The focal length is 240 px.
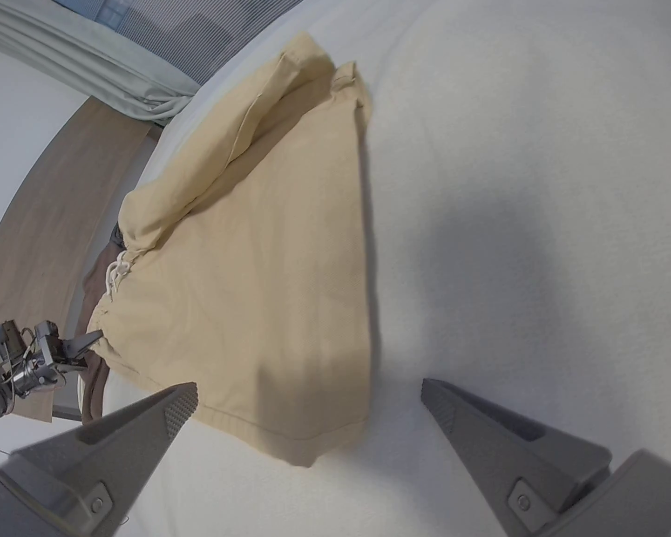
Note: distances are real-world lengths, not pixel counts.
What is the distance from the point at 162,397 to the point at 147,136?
147.2cm

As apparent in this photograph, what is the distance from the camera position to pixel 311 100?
17.4cm

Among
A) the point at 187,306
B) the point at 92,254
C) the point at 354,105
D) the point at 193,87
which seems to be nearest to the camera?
the point at 354,105

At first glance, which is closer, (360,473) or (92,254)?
(360,473)

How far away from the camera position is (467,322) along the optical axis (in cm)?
8.1

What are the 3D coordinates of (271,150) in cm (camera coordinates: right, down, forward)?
(-4.7, -9.0, 16.8)

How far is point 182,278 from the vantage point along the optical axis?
0.181m

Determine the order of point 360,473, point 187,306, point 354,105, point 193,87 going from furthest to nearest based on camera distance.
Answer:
point 193,87
point 187,306
point 354,105
point 360,473

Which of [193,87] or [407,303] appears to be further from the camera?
[193,87]

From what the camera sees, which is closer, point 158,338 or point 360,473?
point 360,473

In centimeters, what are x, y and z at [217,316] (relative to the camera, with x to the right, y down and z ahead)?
(-7.7, 3.2, 14.5)

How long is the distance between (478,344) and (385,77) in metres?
0.178

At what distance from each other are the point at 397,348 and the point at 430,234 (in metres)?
0.048

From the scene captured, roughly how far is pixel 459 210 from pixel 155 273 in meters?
0.269

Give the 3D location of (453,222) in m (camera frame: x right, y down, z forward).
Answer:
(0.049, -0.018, 0.094)

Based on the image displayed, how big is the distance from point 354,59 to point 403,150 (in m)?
0.145

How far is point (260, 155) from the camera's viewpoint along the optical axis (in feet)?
0.585

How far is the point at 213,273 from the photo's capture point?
0.161 meters

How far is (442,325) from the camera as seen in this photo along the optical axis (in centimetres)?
8.5

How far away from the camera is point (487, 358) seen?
7.3 centimetres

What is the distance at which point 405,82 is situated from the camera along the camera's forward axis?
0.133 m

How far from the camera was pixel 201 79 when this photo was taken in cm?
92.1

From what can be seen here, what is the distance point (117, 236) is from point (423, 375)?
649 mm
